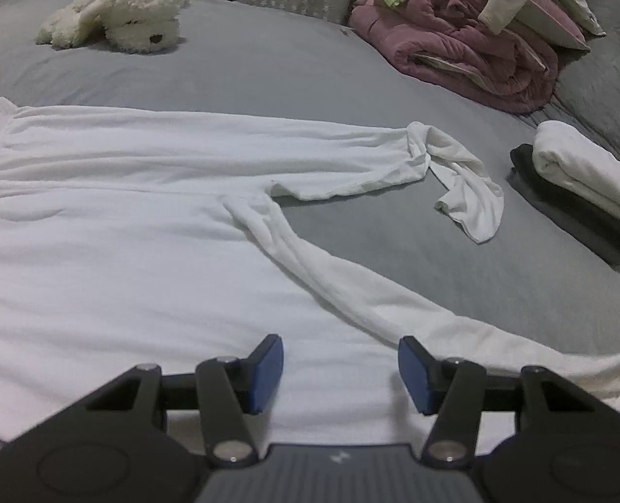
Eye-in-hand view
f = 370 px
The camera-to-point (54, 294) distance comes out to 13.8 centimetres.
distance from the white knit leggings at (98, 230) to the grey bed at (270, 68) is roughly 41.0 centimetres
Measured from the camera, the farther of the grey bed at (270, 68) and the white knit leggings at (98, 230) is the grey bed.
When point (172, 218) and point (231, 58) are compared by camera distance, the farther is point (231, 58).
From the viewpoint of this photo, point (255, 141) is 29.8 centimetres away.
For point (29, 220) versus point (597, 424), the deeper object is point (29, 220).
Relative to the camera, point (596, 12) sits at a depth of 69.8 centimetres.
